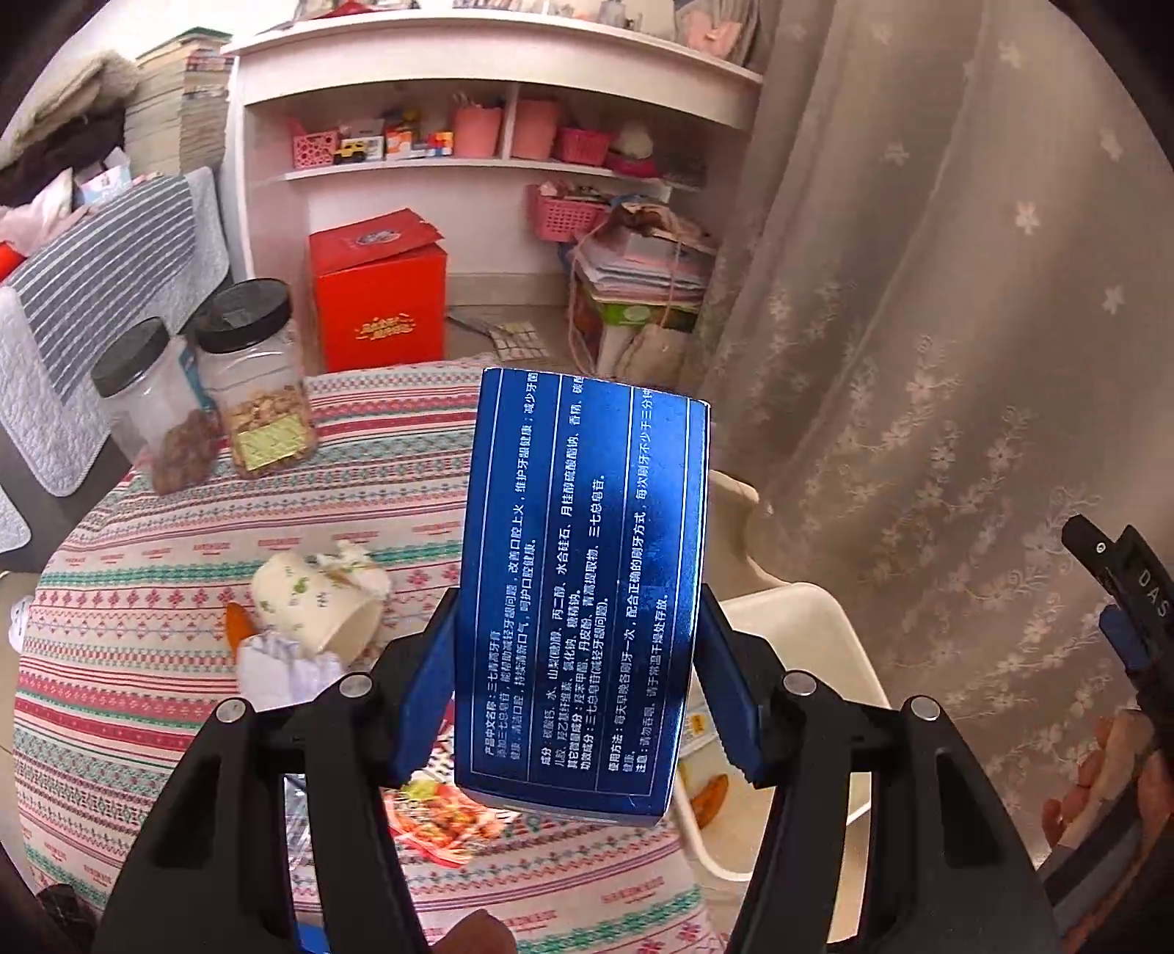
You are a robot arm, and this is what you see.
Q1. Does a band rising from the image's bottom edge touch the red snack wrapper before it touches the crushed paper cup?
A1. yes

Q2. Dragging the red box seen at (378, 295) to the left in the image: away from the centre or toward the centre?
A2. away from the centre

